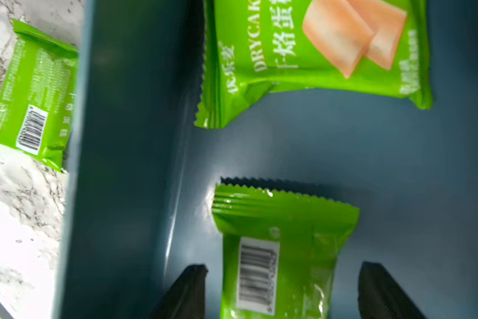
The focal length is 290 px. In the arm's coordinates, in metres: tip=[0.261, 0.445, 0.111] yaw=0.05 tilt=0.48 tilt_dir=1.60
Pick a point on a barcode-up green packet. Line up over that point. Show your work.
Barcode-up green packet: at (276, 279)
Spot straight below the gripper: (276, 270)
Gap right in the image ≈ 0.000 m
Gap up in the image ≈ -0.003 m
Image right, in the arm's axes = (cos(yaw), sin(yaw)) = (cos(0.05), sin(0.05)) = (0.999, 0.050)
Image up, in the arm's axes = (-sin(yaw), cos(yaw)) = (-0.050, 0.999)
Move = gap right × image right + gap up × image up = 0.000 × (0.999, 0.050) + (-0.003) × (-0.050, 0.999) = (0.000, -0.003) m
Goal = tip + move = (0.261, 0.445) + (0.000, -0.003) = (0.261, 0.442) m
Distance to move = √(0.000² + (-0.003)²) = 0.003 m
Lined up already (within 0.02 m)? 0.003 < 0.02, so yes
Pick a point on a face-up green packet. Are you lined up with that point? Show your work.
Face-up green packet: at (317, 27)
Spot straight below the gripper: (276, 270)
Gap right in the image ≈ 0.013 m
Gap up in the image ≈ 0.077 m
Image right, in the arm's axes = (cos(yaw), sin(yaw)) = (cos(0.05), sin(0.05)) = (0.999, 0.050)
Image up, in the arm's axes = (-sin(yaw), cos(yaw)) = (-0.050, 0.999)
Move = gap right × image right + gap up × image up = 0.013 × (0.999, 0.050) + 0.077 × (-0.050, 0.999) = (0.009, 0.078) m
Goal = tip + move = (0.261, 0.445) + (0.009, 0.078) = (0.270, 0.523) m
Distance to move = √(0.009² + 0.078²) = 0.079 m
Lined up (within 0.02 m)? 0.079 ≥ 0.02, so no
